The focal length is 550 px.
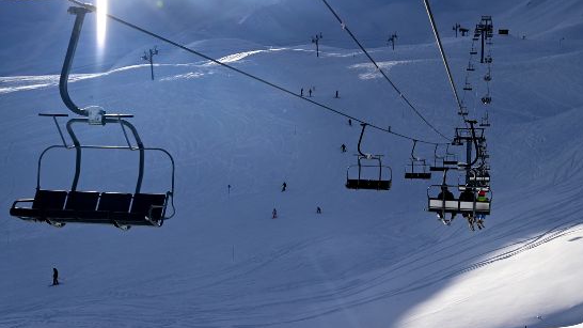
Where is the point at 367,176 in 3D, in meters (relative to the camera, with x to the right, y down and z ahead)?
(4.91, 0.82, 35.08)

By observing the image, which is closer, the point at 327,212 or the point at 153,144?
the point at 327,212

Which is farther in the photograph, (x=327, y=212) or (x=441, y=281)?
(x=327, y=212)

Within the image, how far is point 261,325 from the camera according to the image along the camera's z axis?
17.8 meters

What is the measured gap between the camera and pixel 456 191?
38464 mm

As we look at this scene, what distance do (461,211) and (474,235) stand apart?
41.4ft

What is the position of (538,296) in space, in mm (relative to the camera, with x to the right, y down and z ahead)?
(6947, 3723, 15159)

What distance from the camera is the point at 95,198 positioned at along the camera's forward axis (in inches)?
269

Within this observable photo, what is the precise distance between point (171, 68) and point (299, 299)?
155ft

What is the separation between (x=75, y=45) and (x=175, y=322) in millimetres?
14619

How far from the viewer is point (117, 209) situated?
22.1 feet

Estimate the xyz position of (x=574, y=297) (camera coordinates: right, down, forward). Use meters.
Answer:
(7.70, 3.63, 14.60)

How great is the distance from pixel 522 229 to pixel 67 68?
21.8 meters

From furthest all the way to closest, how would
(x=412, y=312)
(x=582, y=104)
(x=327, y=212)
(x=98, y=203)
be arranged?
(x=582, y=104)
(x=327, y=212)
(x=412, y=312)
(x=98, y=203)

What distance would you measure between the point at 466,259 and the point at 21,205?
31109mm

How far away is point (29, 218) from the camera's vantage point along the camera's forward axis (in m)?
6.86

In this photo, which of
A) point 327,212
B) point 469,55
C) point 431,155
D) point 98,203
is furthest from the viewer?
point 469,55

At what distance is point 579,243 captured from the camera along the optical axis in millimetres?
18576

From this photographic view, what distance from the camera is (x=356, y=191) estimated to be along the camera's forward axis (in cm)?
3281

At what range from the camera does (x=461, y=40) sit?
77440 mm

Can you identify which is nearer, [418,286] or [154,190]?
[418,286]

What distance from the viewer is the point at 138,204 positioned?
21.9 feet

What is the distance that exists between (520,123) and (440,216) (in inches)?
1313
